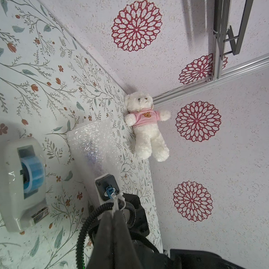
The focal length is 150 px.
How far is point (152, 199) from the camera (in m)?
0.709
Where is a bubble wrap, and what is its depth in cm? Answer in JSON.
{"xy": [89, 137], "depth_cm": 35.3}
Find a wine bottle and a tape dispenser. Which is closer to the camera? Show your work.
Wine bottle: pixel (93, 155), depth ≈ 34.7 cm
Tape dispenser: pixel (19, 181), depth ≈ 19.1 cm
Depths: 19.1 < 34.7
Closer to the camera: tape dispenser
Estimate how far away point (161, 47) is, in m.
0.573
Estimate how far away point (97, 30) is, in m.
0.480
